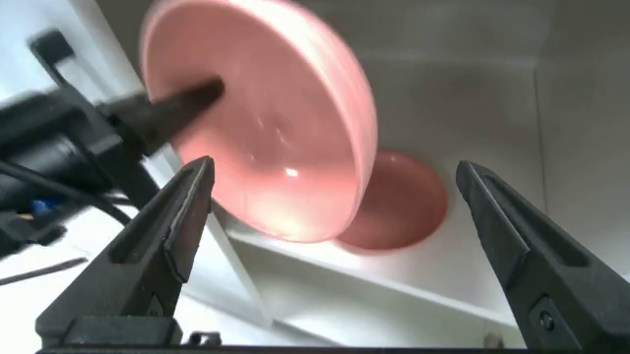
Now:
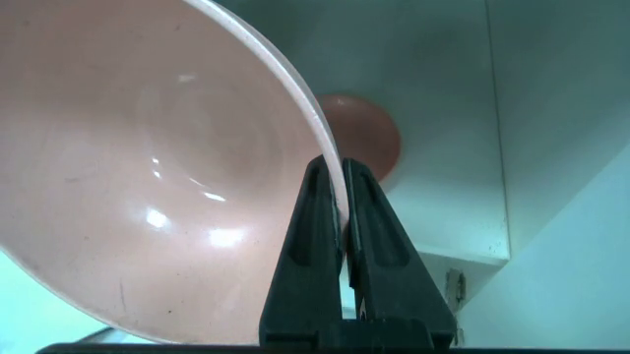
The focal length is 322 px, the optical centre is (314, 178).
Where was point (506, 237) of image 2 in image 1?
hidden
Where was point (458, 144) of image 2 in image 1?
hidden
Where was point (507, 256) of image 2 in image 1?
hidden
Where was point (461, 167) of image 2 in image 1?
hidden
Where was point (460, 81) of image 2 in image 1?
[507, 148]
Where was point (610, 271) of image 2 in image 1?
out of view
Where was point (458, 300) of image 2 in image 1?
out of view
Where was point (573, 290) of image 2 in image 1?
out of view
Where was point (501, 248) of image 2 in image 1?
hidden
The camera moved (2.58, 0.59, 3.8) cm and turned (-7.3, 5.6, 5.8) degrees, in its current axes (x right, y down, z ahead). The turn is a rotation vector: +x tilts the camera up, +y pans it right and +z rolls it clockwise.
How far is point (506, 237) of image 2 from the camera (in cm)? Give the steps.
Match in image 1: hidden, so can't triangulate
Estimated depth ≈ 31.2 cm
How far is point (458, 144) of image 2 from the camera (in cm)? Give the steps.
Match in image 1: hidden, so can't triangulate
Estimated depth ≈ 40.1 cm
